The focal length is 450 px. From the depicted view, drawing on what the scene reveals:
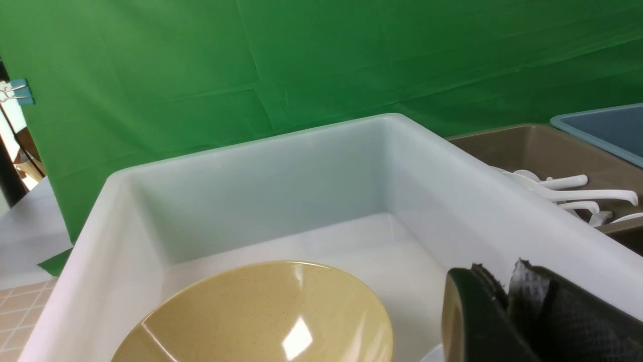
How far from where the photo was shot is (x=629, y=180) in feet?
1.796

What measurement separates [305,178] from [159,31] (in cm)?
26.9

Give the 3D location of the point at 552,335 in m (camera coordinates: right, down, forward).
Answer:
(0.050, 0.033, 0.100)

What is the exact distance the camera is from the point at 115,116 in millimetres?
614

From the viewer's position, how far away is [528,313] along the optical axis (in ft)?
0.361

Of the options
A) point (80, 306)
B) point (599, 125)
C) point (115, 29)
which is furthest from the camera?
point (599, 125)

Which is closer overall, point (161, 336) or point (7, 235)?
point (161, 336)

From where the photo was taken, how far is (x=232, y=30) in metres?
0.602

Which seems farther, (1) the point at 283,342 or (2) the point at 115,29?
(2) the point at 115,29

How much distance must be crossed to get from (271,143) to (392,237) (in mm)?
212

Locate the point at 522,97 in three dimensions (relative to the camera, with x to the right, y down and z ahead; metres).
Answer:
(0.315, -0.142, 0.723)

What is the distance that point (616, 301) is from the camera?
301mm

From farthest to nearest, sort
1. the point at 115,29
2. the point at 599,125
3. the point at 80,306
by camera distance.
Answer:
the point at 599,125, the point at 115,29, the point at 80,306

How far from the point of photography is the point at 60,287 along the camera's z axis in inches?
14.64

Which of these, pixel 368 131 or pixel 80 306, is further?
pixel 368 131

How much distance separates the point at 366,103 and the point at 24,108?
0.460m

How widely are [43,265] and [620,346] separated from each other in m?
0.810

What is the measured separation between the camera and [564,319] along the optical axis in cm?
9.6

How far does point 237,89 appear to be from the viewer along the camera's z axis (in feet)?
2.074

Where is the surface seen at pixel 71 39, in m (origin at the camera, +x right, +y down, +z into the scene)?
(-0.314, -0.184, 0.568)

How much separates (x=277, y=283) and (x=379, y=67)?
0.366 meters

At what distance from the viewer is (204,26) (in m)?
0.593

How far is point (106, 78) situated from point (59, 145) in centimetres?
11.4
